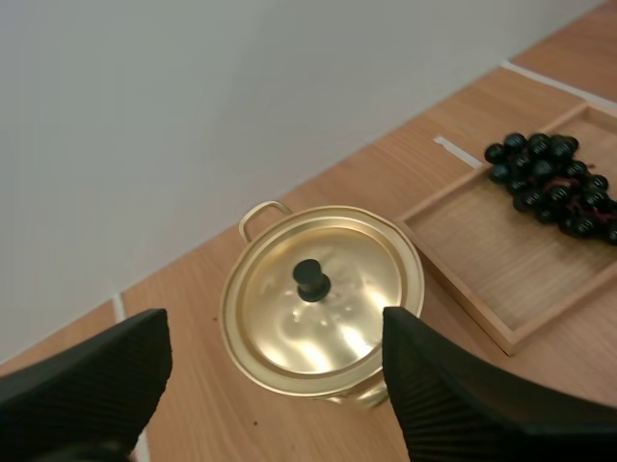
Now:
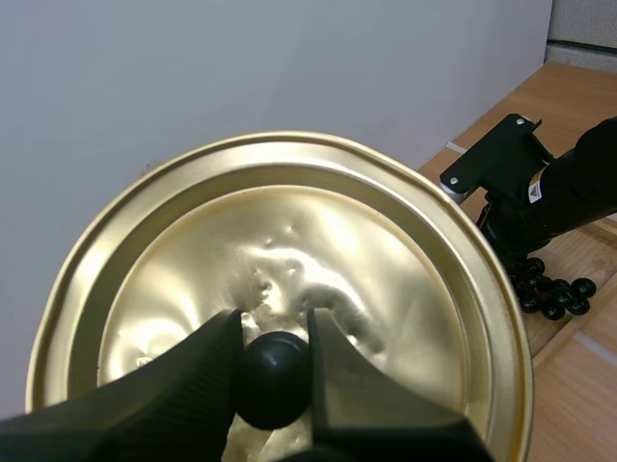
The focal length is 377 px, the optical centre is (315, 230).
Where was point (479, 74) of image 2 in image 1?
out of view
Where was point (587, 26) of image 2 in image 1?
out of view
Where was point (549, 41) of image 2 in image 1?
out of view
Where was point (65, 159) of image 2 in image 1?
out of view
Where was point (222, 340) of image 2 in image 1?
on the gripper
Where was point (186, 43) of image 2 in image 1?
out of view
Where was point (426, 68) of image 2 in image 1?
out of view
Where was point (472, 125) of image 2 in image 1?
[536, 44]
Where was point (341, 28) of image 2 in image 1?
out of view
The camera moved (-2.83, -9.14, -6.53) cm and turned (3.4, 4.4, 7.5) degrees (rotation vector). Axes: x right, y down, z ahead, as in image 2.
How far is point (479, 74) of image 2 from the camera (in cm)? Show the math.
In image 1: out of view, so can't triangulate
Depth ≈ 57.5 cm
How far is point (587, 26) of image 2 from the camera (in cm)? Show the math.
In image 1: out of view, so can't triangulate
Depth ≈ 59.3 cm
